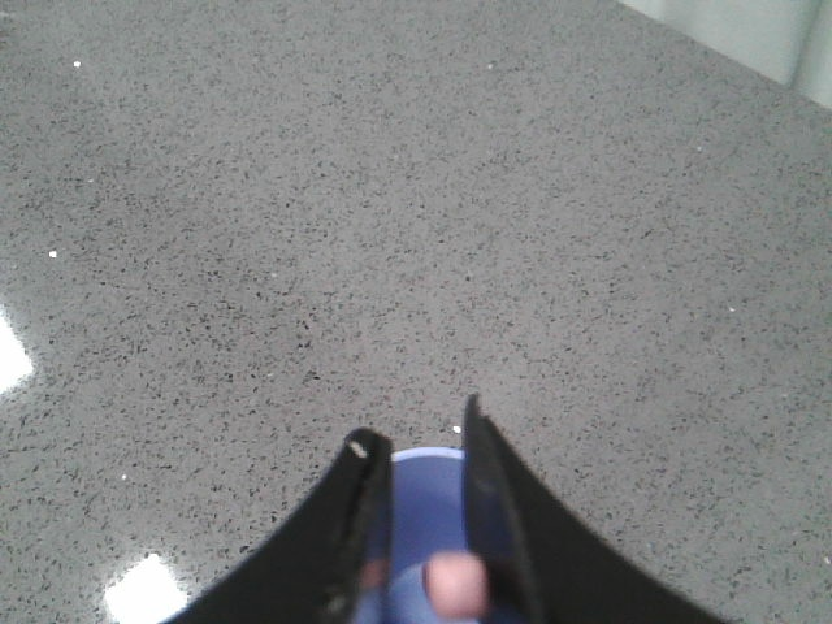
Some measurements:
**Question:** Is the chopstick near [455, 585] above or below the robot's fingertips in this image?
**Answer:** below

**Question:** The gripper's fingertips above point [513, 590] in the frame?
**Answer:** yes

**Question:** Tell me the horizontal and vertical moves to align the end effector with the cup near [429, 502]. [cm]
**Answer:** 0.3 cm to the right, 8.3 cm down

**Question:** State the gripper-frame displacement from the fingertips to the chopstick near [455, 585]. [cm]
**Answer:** 0.4 cm to the right, 1.2 cm down, 1.4 cm back

